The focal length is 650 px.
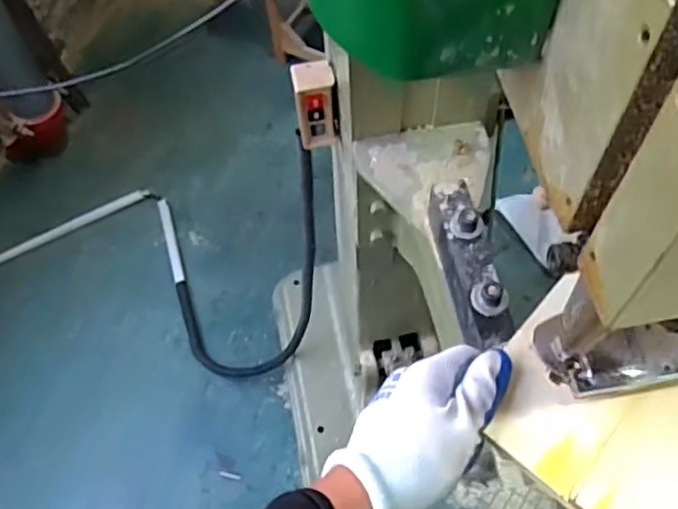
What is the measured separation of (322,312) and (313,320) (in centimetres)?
2.7

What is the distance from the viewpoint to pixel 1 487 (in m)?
1.354

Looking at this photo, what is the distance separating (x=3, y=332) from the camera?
1.604 meters

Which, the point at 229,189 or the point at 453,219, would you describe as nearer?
the point at 453,219

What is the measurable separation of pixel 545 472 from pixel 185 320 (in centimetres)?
126.2

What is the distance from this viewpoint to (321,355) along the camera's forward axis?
1.447m

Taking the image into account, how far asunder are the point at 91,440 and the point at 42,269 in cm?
51.2

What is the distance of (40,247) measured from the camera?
67.13 inches

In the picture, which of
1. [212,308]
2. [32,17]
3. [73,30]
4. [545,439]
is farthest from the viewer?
[73,30]

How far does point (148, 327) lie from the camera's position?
156.1cm

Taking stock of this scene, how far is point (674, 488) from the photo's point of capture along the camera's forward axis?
1.280 ft

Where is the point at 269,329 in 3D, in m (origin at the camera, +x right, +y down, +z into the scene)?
(-0.164, 0.178, 1.534)

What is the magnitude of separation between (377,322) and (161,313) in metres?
0.652

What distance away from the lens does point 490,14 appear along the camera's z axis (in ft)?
0.816

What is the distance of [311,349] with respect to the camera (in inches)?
56.97

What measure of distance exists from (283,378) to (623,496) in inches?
44.70

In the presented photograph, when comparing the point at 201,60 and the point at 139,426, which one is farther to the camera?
the point at 201,60

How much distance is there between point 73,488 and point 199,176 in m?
0.839

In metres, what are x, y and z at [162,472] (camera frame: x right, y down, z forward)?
(-0.381, 0.470, 1.394)

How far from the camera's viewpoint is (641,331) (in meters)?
0.408

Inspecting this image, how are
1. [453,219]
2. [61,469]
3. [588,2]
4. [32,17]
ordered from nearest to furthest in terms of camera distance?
1. [588,2]
2. [453,219]
3. [61,469]
4. [32,17]

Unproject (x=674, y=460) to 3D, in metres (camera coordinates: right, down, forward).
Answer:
(0.205, 0.126, 0.397)
